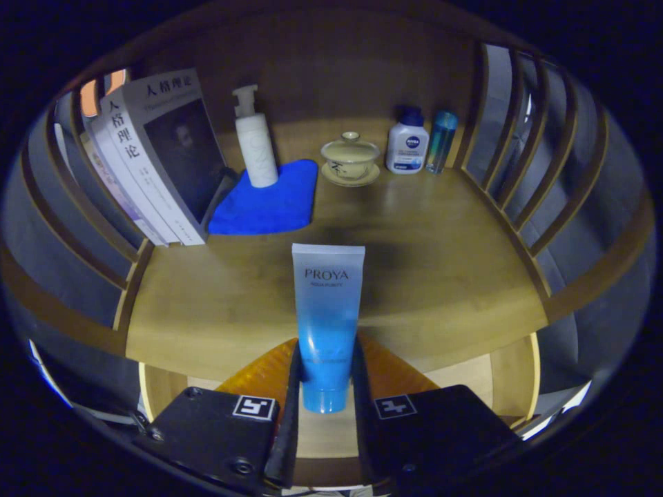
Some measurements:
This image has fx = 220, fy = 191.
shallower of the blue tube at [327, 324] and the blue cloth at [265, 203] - The blue tube
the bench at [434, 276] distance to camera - 22.2 cm
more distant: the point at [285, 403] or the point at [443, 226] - The point at [443, 226]
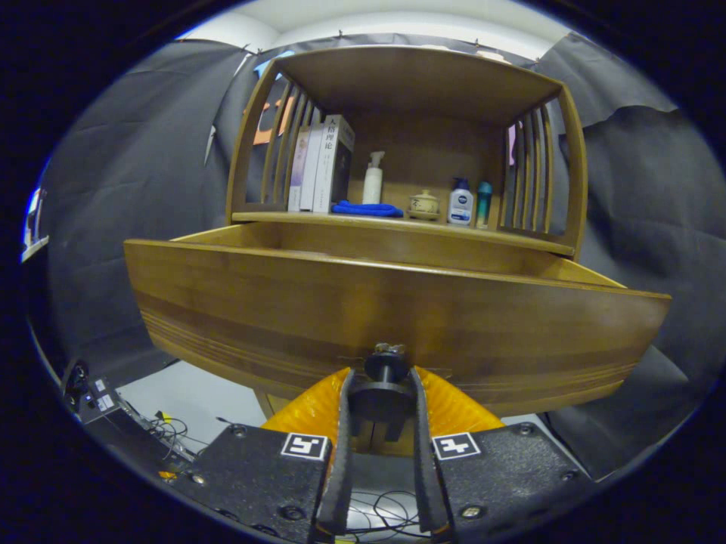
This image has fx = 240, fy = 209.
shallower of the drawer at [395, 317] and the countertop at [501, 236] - The drawer
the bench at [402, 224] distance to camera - 30.0 cm
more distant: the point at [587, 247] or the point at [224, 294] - The point at [587, 247]
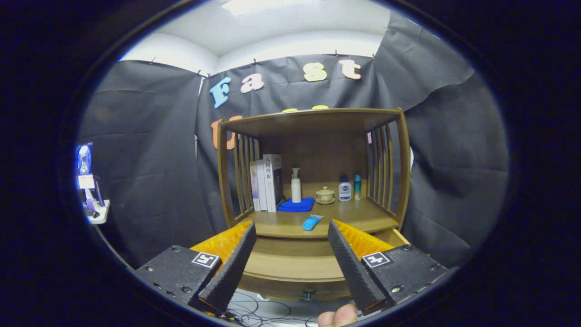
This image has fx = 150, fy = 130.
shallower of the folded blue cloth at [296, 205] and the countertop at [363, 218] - The countertop
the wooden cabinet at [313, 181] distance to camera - 71.1 cm
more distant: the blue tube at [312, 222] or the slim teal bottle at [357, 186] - The slim teal bottle
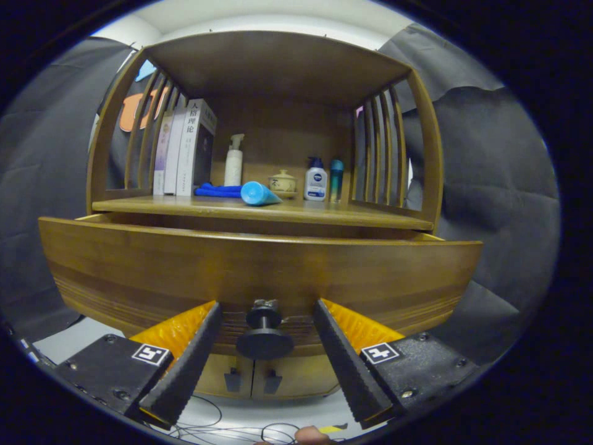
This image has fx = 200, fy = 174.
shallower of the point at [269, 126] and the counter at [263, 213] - The counter at [263, 213]
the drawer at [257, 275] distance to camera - 13.2 cm
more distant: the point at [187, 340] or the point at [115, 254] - The point at [115, 254]
